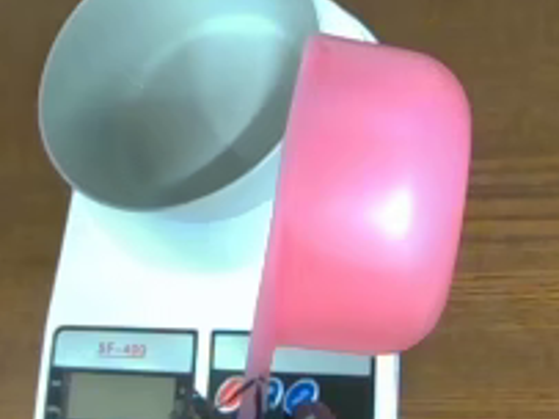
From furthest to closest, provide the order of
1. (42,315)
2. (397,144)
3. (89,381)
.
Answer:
(42,315) > (89,381) > (397,144)

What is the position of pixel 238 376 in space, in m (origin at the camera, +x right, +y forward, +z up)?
(-0.016, 0.363, -0.065)

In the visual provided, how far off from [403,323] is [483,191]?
0.27 m

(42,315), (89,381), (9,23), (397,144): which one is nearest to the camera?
(397,144)

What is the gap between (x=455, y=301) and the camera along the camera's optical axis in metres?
0.36

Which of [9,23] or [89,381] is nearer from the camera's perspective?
[89,381]

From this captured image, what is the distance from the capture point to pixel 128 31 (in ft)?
1.26

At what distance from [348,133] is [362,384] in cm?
24.9

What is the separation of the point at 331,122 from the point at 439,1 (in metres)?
0.33

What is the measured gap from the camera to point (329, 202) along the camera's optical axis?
0.351 feet

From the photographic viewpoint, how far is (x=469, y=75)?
39.6 cm

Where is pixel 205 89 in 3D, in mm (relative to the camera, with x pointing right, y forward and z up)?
(-32, 388, 53)

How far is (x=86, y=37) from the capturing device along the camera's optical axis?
1.226 feet

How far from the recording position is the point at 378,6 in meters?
0.42

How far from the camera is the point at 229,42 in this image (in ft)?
1.28

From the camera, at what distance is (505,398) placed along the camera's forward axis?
1.133 feet

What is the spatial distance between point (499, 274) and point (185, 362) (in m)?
0.13

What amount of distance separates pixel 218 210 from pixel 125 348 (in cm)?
8.4

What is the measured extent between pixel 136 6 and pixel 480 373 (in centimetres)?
20.6

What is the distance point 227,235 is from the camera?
1.199ft

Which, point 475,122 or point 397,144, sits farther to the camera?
point 475,122

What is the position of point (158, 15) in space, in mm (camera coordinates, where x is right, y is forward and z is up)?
(-53, 386, 86)
